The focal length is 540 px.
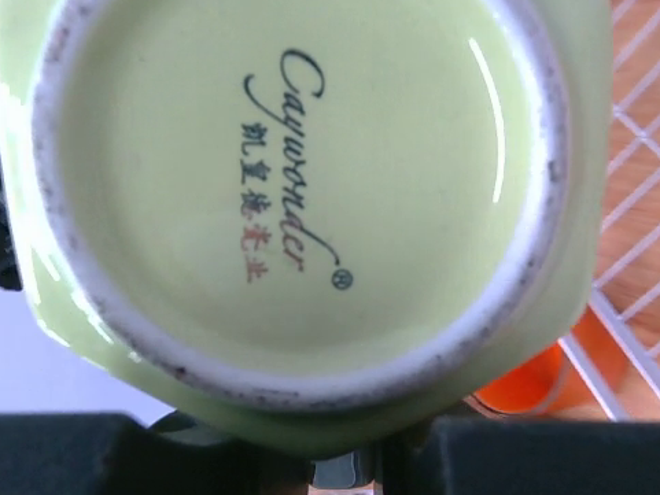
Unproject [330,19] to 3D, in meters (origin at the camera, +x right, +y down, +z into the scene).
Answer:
(0.000, -0.027, 0.064)

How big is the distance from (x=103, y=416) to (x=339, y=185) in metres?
0.039

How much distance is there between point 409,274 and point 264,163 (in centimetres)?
2.3

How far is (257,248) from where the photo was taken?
6.7 centimetres

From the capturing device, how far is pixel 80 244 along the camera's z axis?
0.065 m

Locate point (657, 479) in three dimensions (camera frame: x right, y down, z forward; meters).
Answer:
(0.020, 0.014, 0.031)

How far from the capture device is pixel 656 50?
0.356 m

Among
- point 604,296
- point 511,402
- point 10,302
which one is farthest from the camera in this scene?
point 10,302

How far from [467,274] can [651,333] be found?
0.343m

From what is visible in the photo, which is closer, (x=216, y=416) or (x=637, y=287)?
(x=216, y=416)

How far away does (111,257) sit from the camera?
0.217 ft

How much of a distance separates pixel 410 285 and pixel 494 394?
31.9 cm

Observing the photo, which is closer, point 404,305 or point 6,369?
point 404,305

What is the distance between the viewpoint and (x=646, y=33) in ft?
1.191

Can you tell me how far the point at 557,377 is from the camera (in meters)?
0.309

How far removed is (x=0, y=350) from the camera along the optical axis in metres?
0.753

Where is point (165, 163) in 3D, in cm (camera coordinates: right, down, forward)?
(-2.0, -1.0, 6.7)

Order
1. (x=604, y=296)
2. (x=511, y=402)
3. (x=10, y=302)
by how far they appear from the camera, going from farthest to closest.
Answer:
1. (x=10, y=302)
2. (x=604, y=296)
3. (x=511, y=402)

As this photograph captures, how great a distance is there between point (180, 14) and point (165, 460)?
5.2 centimetres

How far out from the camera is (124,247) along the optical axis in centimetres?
6.7

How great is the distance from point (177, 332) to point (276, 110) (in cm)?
3.0

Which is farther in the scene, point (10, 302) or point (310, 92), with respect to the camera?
point (10, 302)

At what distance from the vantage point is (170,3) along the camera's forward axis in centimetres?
6.4
